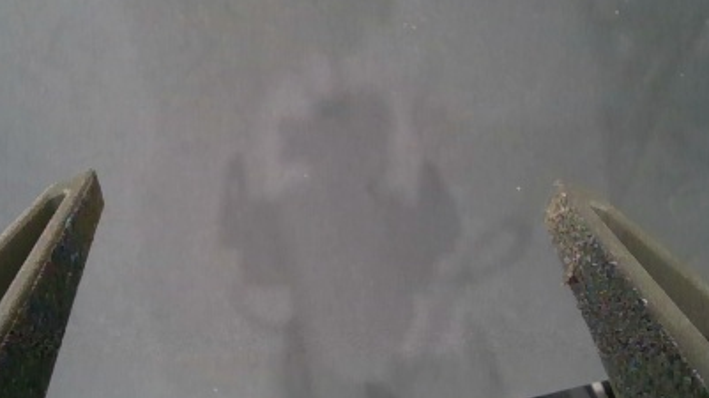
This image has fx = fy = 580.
Find the distance between pixel column 426, row 7 and the camera. [inches]
12.4 inches

distance camera pixel column 248, row 89
[inches]
12.5 inches

depth of pixel column 142, row 285
[inches]
13.3 inches

